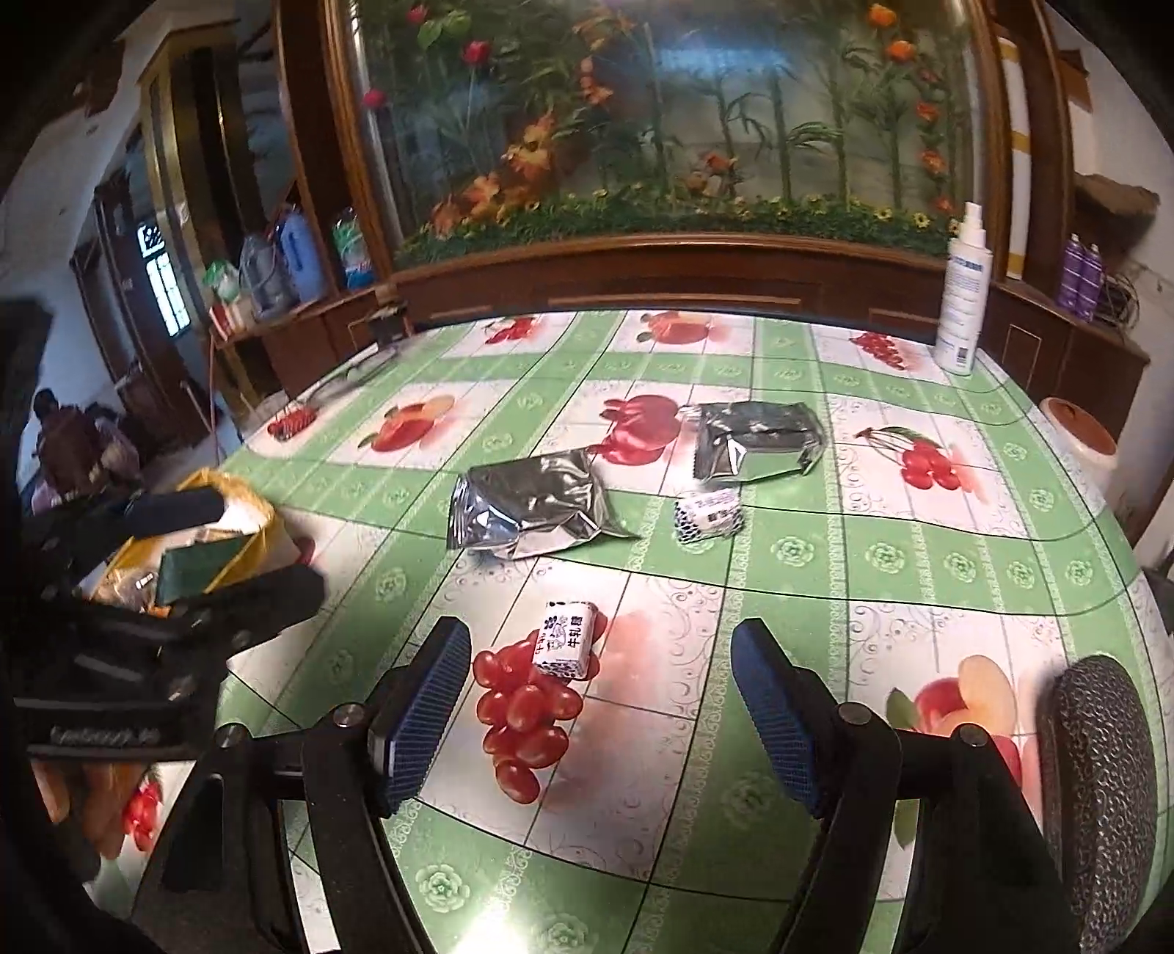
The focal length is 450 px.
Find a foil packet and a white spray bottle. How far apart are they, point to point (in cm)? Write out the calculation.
Foil packet: at (523, 508), depth ≈ 22.4 cm
White spray bottle: at (955, 306), depth ≈ 29.0 cm
Gap across the image ≈ 41.2 cm
Depth gap = 29.0 − 22.4 = 6.6 cm
Straight-line distance = √(gap across the image² + depth gap²) = √(41.2² + 6.6²) = 41.7 cm
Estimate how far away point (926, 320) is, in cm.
85.6
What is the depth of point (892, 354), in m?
0.36
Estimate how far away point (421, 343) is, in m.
0.53
